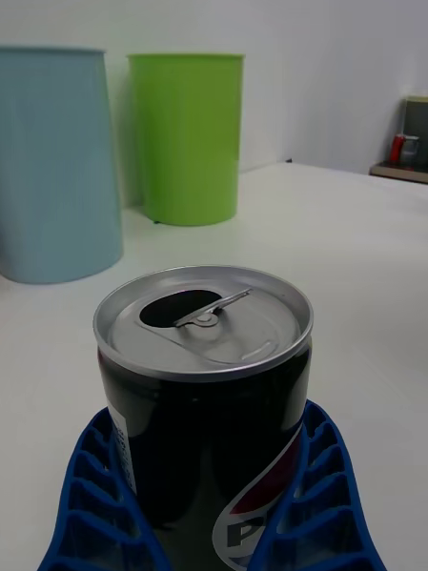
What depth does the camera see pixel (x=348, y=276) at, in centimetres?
42.0 cm
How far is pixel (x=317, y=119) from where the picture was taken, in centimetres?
100.5 cm
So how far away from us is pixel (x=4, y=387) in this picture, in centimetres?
27.8 cm
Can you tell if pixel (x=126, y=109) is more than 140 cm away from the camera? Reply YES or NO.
NO
